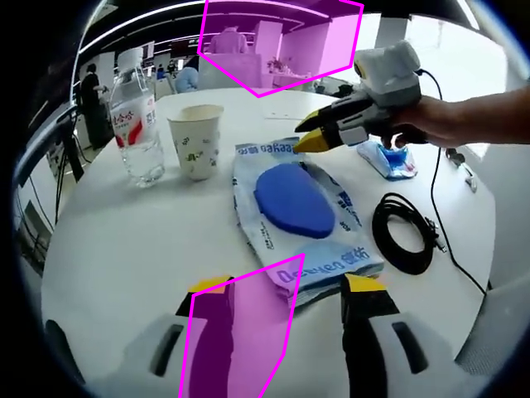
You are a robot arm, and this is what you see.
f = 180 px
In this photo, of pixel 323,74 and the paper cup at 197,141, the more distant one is pixel 323,74.
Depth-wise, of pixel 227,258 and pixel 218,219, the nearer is pixel 227,258.
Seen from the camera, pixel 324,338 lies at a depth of 98 millimetres.
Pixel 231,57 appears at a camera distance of 833 millimetres.
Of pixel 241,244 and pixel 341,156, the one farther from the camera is pixel 341,156.
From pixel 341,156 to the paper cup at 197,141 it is 245 millimetres.
